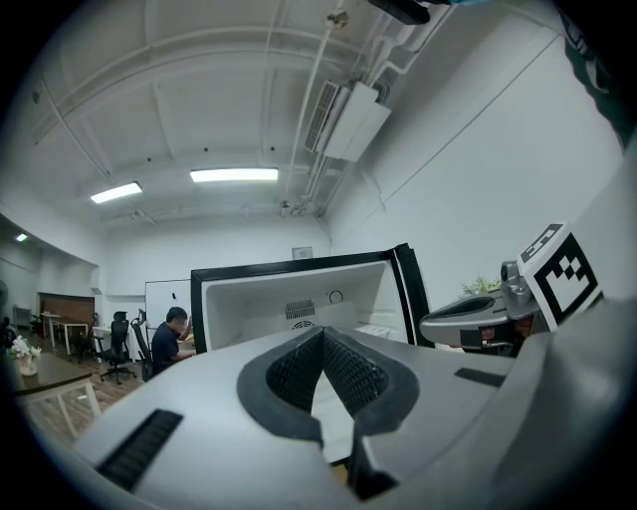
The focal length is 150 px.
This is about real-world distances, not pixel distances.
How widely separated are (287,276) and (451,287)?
1.612 meters

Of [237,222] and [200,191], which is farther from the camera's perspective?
[237,222]

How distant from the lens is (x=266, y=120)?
1556 mm

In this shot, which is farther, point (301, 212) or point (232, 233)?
point (301, 212)

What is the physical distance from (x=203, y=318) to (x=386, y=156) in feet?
7.625

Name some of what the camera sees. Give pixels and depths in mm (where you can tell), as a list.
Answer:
- fridge (300, 298): 447 mm
- seated person (172, 339)

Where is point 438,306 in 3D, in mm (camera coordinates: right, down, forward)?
(1218, 554, 1268)

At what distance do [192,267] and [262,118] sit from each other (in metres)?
2.871

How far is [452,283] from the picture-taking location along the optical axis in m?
1.141

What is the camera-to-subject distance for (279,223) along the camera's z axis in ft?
10.769

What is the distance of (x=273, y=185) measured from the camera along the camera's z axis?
2752 mm

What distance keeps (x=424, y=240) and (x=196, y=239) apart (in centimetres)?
385.4

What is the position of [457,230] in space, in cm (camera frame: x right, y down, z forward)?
(123.5, -19.9, 107.0)

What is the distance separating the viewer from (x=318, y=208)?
3510 mm

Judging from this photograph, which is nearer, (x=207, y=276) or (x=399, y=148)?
(x=207, y=276)

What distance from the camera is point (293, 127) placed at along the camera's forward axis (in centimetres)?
181.1

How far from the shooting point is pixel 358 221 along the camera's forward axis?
2436mm

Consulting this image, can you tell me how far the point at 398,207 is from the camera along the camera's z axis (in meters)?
1.676
